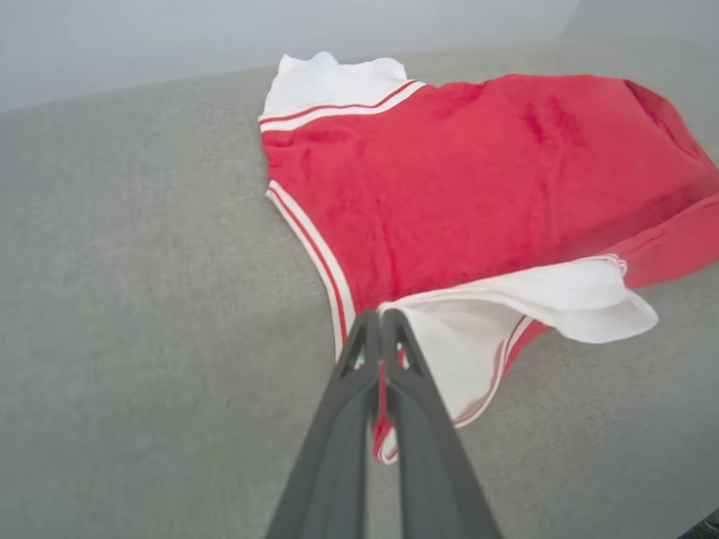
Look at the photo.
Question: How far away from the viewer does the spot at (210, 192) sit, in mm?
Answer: 303

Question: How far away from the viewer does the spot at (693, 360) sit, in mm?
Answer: 250

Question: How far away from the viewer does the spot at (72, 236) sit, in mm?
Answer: 286

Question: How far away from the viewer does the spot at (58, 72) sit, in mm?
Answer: 443

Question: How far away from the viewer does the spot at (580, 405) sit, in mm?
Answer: 235

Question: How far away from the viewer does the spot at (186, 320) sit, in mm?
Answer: 251

